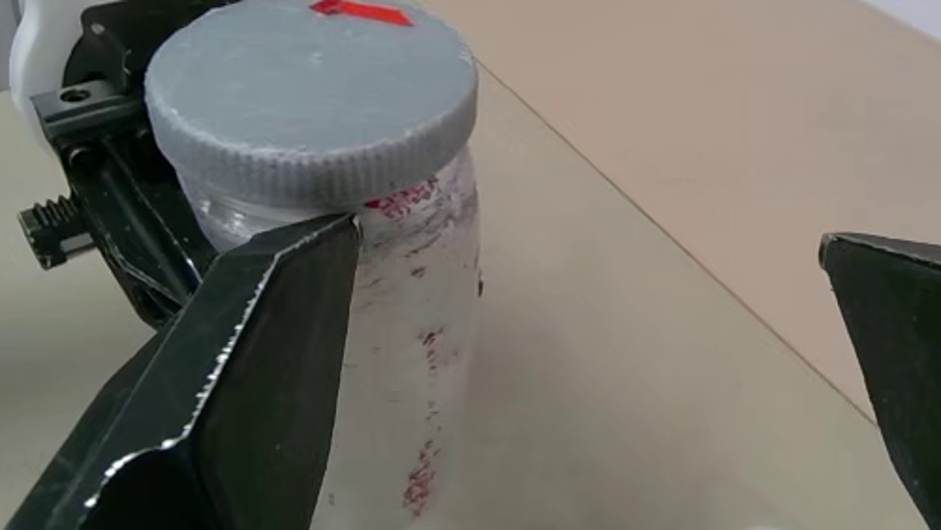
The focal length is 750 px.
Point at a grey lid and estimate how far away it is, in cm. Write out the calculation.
Pixel: (282, 104)
Edge pixels: (146, 94), (475, 105)
Size in the image = √((475 - 146)² + (105 - 94)²) = 329 px
True size ≈ 5.1 cm
Depth = focal length × true size / size in the image = 750 × 5.1 / 329 = 11.6 cm
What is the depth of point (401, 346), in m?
0.135
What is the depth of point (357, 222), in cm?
11.5
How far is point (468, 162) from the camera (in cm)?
13.2
